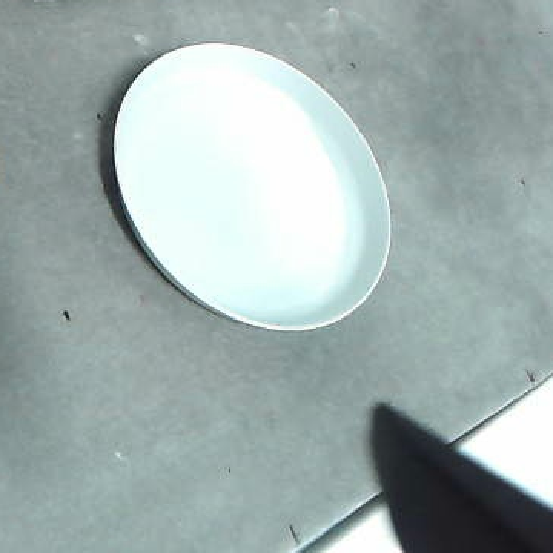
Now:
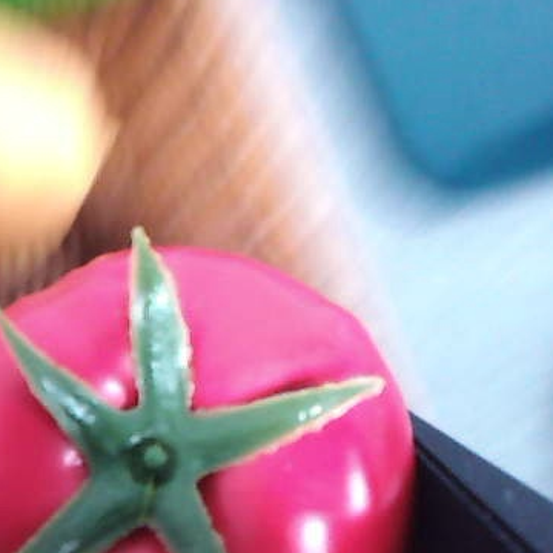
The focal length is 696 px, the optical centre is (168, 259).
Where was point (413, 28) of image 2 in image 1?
out of view
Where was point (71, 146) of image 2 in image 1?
out of view
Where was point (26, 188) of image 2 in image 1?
out of view
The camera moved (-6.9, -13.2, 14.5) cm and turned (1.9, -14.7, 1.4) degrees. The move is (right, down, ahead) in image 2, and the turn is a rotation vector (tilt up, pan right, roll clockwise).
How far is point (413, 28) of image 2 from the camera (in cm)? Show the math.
Match in image 1: out of view, so can't triangulate
Estimated depth ~ 32.2 cm
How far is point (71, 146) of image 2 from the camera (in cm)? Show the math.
Match in image 1: out of view, so can't triangulate
Estimated depth ~ 20.6 cm
